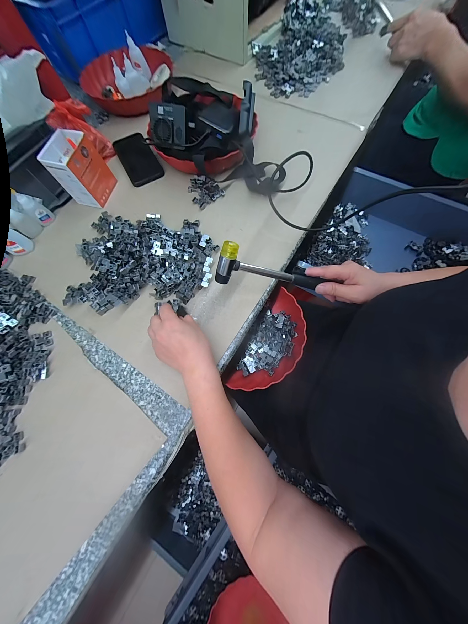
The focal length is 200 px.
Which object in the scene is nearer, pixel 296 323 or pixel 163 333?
pixel 163 333

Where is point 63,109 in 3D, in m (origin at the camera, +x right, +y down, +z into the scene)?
(-0.381, -0.451, 0.445)

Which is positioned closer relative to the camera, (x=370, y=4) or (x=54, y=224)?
(x=54, y=224)

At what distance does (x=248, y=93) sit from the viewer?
0.429 metres

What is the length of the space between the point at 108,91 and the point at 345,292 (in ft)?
2.759

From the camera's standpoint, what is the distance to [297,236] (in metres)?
0.405

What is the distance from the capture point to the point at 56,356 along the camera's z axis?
353 millimetres

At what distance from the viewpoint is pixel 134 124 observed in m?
0.563

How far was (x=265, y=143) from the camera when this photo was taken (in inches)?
20.97

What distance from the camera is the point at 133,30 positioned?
2.095 feet

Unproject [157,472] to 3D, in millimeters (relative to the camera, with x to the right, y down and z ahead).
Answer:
(-111, 232, 289)

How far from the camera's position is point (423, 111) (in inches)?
24.19

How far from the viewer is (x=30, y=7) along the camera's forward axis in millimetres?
508

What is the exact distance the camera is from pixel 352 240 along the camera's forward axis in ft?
2.197

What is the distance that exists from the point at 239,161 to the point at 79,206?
14.70 inches

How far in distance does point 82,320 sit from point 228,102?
0.580m

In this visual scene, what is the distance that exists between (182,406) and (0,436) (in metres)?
0.278

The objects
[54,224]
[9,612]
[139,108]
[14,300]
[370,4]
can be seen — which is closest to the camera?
[9,612]

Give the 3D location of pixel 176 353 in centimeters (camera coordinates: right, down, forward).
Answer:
(-8.1, 5.9, 28.1)

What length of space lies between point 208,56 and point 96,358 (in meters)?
0.965

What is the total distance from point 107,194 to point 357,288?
0.552m

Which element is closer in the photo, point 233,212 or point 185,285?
point 185,285

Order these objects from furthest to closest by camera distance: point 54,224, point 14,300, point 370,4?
point 370,4 → point 54,224 → point 14,300
